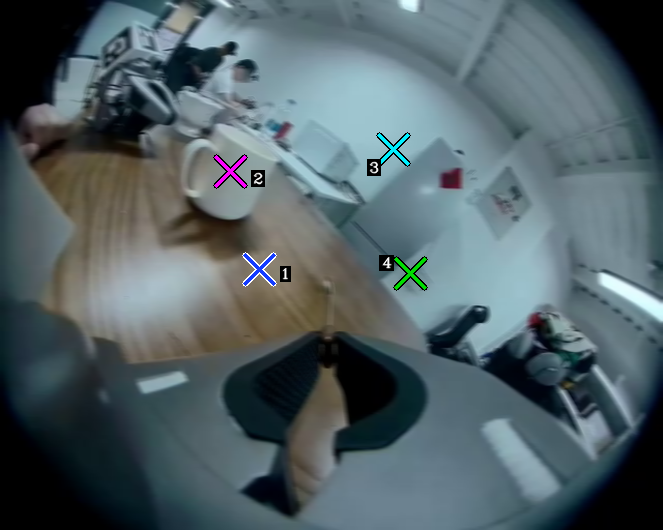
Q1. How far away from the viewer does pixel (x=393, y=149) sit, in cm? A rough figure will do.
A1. 125 cm

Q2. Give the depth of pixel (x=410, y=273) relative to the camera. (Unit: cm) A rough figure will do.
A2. 140 cm

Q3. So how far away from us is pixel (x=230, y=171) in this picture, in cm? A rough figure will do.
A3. 13 cm

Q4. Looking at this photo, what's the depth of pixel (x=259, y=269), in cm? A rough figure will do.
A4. 16 cm

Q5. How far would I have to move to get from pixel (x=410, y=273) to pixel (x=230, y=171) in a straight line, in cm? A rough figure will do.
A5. 156 cm

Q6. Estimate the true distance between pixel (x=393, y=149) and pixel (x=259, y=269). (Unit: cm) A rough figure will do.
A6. 167 cm

